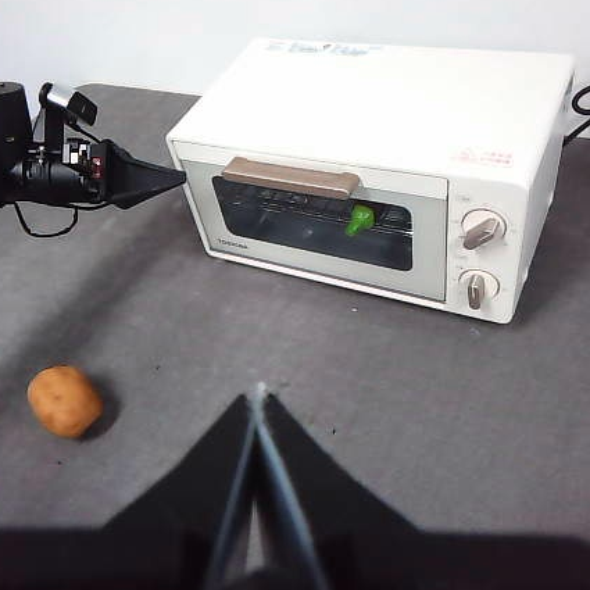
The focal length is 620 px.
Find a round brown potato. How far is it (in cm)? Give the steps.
Pixel: (64, 399)
Opposite edges: (37, 373), (91, 427)
Size in the image = sqrt((91 - 37)^2 + (427 - 373)^2) = 76 px
True size: about 8.1 cm
Distance from the camera = focal length * true size / size in the image = 620 * 8.1 / 76 = 66.1 cm
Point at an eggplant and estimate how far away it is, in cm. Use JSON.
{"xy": [358, 220], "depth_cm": 61.6}
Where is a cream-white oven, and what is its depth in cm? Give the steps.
Pixel: (400, 89)
Opposite edges: (338, 285), (383, 45)
Size in the image = sqrt((383 - 338)^2 + (285 - 45)^2) = 244 px
True size: about 26.7 cm
Distance from the camera = focal length * true size / size in the image = 620 * 26.7 / 244 = 67.8 cm
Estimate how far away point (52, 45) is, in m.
1.192
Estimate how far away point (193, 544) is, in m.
0.063
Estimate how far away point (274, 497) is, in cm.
9.8
